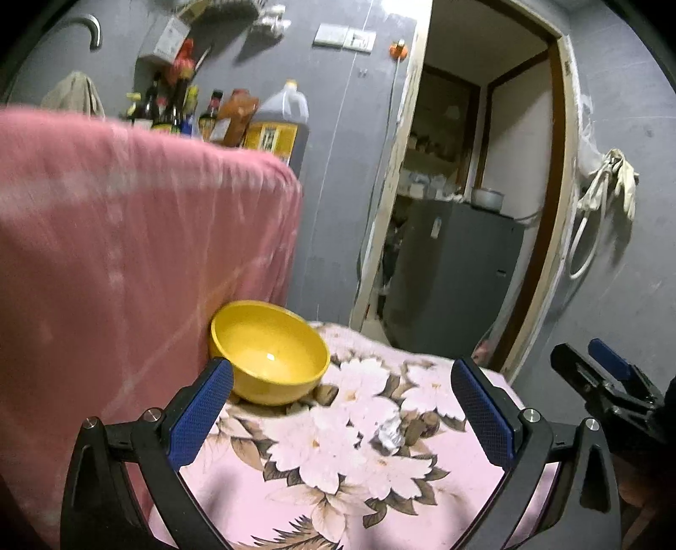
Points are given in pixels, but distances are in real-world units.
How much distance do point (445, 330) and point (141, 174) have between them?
4.318 feet

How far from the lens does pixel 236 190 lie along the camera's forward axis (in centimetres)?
19.9

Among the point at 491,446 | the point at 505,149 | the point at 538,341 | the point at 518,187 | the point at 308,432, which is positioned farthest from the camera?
the point at 505,149

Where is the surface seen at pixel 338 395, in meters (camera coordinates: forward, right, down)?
(0.299, -0.001, 0.136)

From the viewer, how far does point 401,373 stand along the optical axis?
33.5 cm

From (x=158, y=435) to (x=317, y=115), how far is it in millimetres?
729

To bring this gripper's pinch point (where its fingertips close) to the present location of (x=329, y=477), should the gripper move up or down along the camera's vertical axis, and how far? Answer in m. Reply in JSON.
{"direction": "down", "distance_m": 0.136}

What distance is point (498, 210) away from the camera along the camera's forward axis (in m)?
1.174

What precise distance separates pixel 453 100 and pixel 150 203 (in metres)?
2.347

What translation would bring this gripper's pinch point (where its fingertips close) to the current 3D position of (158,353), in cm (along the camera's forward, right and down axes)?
(0.5, -11.8, 1.0)

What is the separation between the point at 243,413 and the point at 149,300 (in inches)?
6.64

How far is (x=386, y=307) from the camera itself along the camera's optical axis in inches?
64.35

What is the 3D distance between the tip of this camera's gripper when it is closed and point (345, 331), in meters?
0.307

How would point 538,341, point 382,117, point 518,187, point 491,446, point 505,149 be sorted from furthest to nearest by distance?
point 505,149
point 518,187
point 538,341
point 382,117
point 491,446

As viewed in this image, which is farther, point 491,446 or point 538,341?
point 538,341

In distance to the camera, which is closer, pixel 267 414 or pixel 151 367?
pixel 151 367

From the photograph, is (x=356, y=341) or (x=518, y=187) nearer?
(x=356, y=341)

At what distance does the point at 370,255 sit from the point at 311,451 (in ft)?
1.884

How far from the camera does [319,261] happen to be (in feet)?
2.339

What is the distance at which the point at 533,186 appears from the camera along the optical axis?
104.0 cm

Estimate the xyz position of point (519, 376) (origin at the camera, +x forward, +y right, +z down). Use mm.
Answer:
(873, 780, 395)

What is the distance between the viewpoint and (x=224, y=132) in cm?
46.4

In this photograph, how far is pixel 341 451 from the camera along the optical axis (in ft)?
0.729

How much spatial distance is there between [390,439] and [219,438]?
0.168 metres

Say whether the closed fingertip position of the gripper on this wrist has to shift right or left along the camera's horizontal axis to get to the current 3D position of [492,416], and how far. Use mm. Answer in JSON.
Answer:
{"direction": "right", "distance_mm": 51}

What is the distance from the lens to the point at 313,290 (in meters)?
0.739

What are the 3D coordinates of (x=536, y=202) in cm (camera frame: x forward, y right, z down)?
(101.6, 103.0, -43.1)
